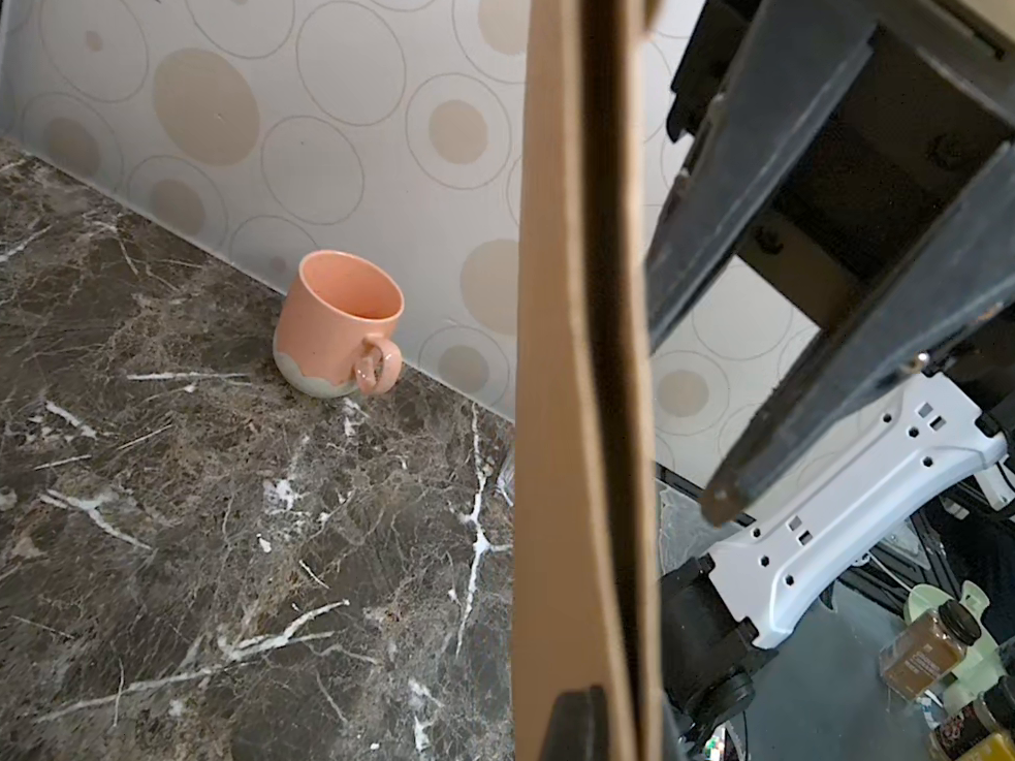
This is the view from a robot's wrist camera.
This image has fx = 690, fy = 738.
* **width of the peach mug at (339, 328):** 10 cm
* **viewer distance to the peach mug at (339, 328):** 56 cm
